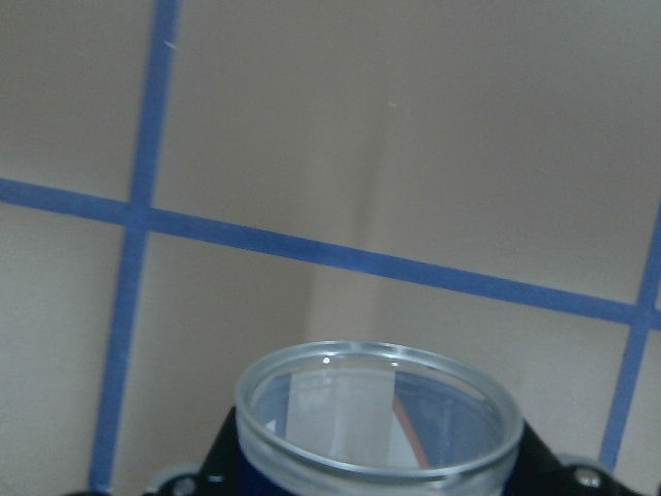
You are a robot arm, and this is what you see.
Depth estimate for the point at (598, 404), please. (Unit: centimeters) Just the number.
24.8
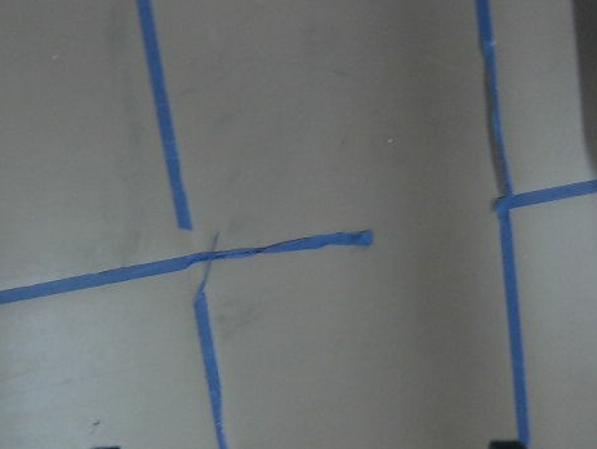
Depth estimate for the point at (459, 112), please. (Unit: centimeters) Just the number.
45.4
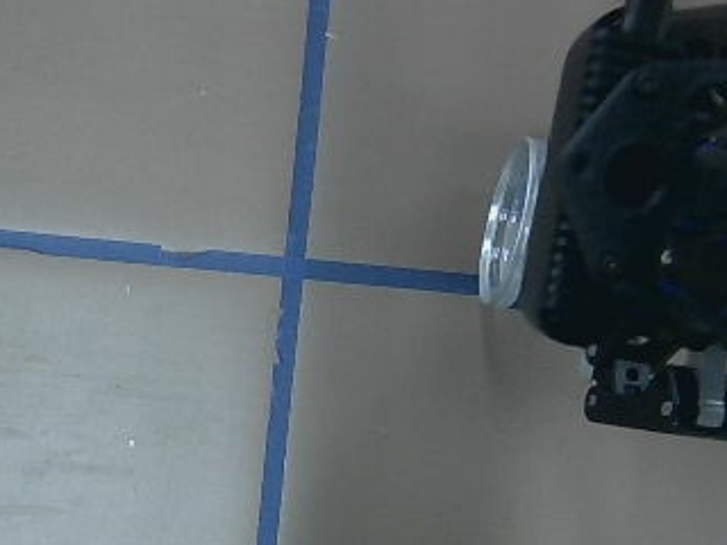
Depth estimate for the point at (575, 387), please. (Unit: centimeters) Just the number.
51.5
